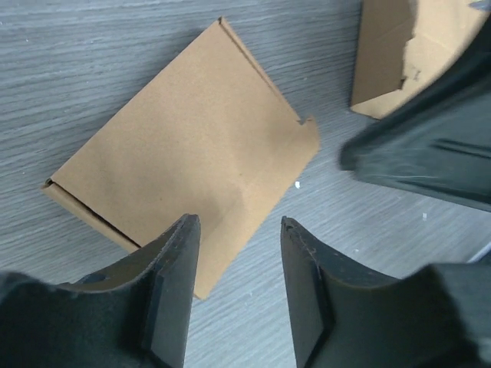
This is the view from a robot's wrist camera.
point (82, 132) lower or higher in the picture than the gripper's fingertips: Higher.
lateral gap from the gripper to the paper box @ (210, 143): Left: 1.7cm.
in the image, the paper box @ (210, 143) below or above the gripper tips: Above.
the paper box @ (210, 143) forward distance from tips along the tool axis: 4.9cm.
